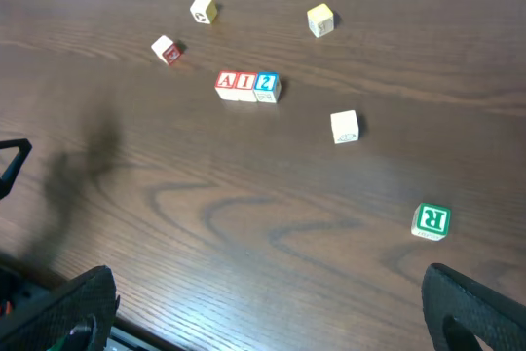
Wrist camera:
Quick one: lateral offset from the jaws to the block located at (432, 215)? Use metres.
Right 0.177 m.
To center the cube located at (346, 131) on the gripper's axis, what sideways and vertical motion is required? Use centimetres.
Right 10.0 cm, then down 4.3 cm.
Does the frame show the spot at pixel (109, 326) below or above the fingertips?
Below.
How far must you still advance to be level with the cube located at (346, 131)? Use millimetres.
Around 307 mm.
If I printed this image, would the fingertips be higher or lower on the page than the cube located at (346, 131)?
Lower.
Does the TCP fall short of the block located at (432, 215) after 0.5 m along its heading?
No.
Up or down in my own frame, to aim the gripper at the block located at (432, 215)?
Down.
